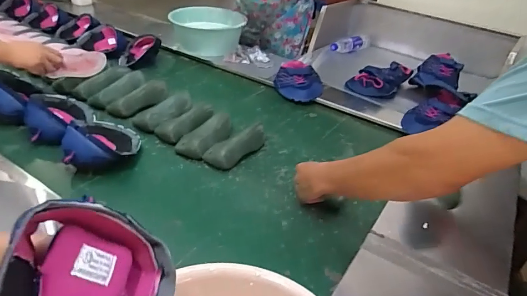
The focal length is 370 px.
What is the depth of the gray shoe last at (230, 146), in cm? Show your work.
Edge pixels: (202, 160), (263, 129)
Physical size ≈ 17.3 cm
Size in the image = √((263 - 202)² + (160 - 129)²) = 68 px
Depth = focal length × physical size / size in the image = 370 × 17.3 / 68 = 94.1 cm
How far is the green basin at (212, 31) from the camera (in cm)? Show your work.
Edge pixels: (167, 19), (247, 19)
Physical size ≈ 34.0 cm
Size in the image = 247 - 167 = 80 px
Depth = focal length × physical size / size in the image = 370 × 34.0 / 80 = 157.2 cm
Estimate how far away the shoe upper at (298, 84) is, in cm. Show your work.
Edge pixels: (273, 81), (322, 82)
Physical size ≈ 16.9 cm
Size in the image = √((322 - 273)² + (82 - 81)²) = 49 px
Depth = focal length × physical size / size in the image = 370 × 16.9 / 49 = 127.6 cm
